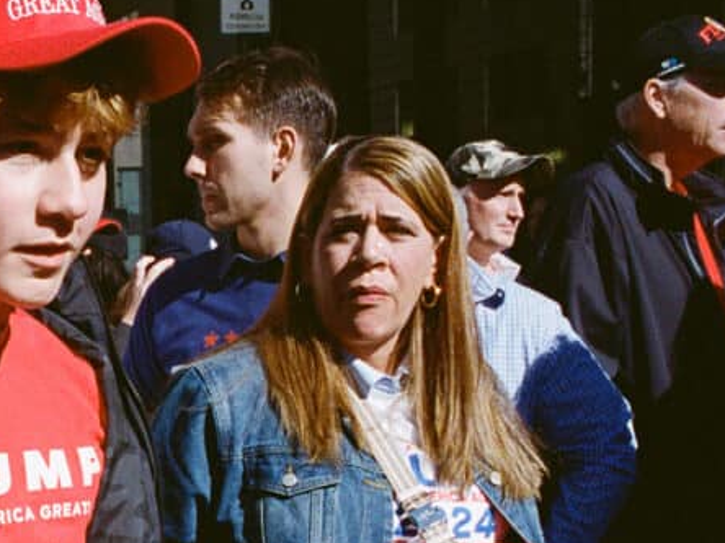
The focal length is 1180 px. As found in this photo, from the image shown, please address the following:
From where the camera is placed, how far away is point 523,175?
5164 mm

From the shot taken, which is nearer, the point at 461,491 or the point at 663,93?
the point at 461,491

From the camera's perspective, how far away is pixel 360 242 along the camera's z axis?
8.04 ft

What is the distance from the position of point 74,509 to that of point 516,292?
4.82 ft

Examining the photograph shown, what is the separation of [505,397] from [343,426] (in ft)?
1.46

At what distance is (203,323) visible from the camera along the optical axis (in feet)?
10.2

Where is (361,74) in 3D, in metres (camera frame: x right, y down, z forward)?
(-0.02, -1.33, 8.19)

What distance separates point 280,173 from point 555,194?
971 mm

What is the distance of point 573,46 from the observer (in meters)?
7.78

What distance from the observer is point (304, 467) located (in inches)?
88.6

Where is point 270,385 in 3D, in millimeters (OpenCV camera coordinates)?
(-184, 228, 2355)

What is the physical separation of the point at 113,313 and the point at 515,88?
13.4ft

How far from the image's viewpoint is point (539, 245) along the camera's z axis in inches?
143

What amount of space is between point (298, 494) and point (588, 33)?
5847 mm

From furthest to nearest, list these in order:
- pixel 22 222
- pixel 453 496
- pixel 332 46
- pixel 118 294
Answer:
pixel 332 46 > pixel 118 294 > pixel 453 496 > pixel 22 222

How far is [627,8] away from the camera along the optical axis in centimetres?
721

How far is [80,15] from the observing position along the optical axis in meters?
1.60

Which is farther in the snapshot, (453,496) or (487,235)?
(487,235)

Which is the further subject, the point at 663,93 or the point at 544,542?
the point at 663,93

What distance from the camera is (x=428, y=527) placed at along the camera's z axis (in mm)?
2245

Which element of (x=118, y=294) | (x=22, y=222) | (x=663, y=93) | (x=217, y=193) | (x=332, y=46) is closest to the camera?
(x=22, y=222)

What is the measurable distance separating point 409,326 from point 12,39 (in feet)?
4.13

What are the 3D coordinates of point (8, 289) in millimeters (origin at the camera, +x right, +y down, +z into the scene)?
(-470, 22, 1535)
